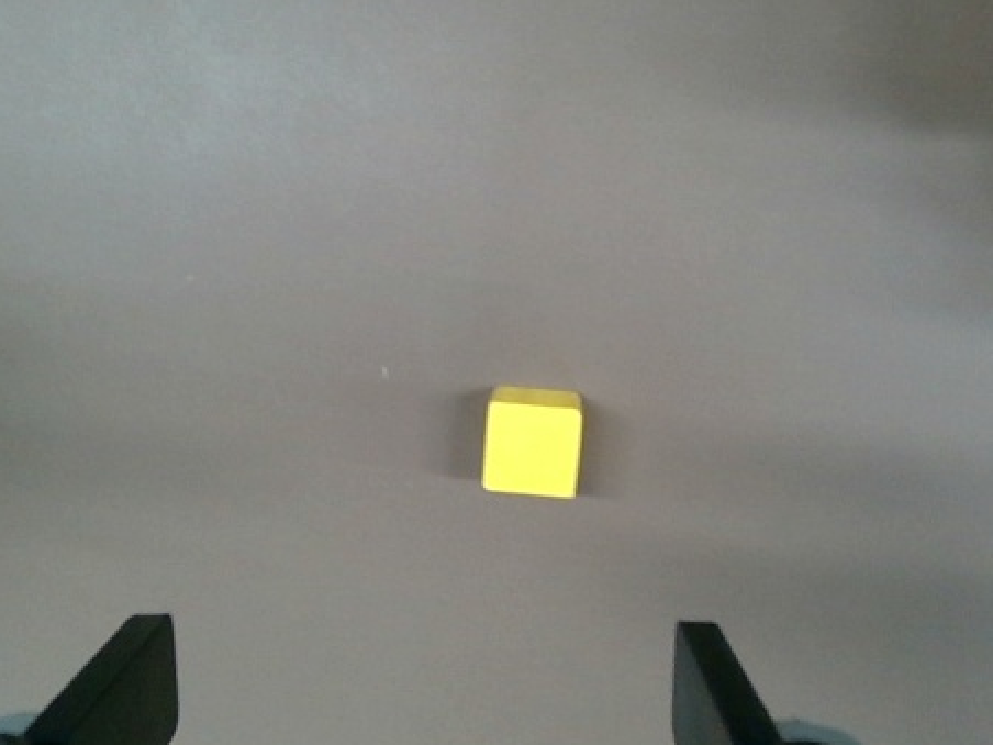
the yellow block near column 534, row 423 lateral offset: Right: 3.8 cm
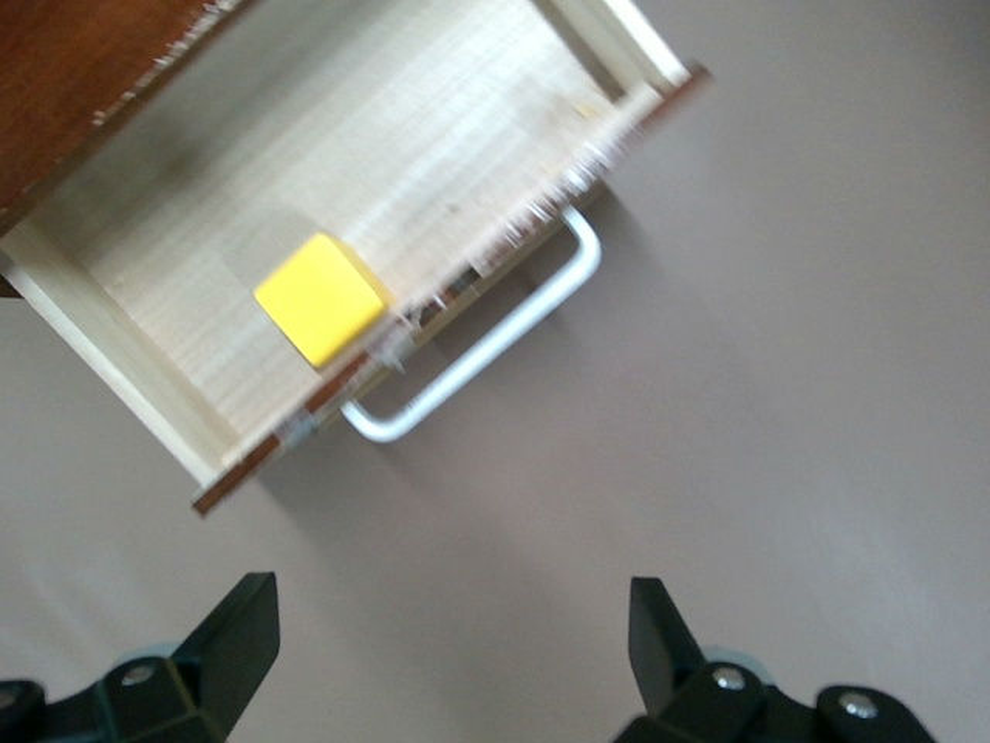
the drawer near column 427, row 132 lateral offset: Left: 2.9 cm
